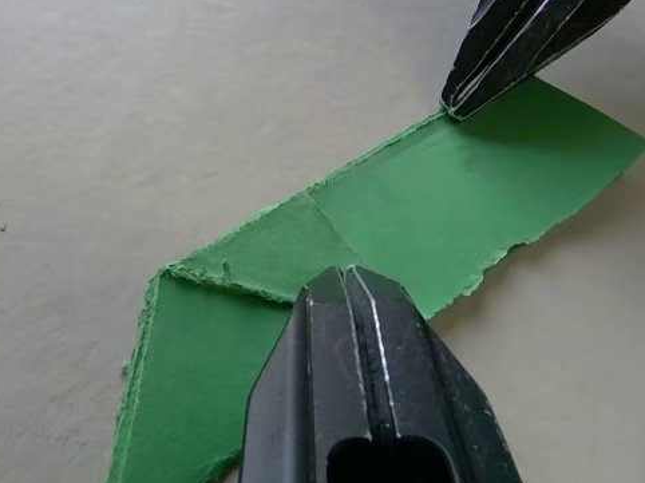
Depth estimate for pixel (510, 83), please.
13.1 cm
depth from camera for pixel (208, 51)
14.2 cm
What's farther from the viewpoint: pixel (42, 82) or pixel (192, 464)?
pixel (42, 82)
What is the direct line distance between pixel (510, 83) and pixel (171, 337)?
10.0 cm
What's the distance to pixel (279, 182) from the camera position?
12.0 cm
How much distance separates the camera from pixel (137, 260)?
10.6 cm
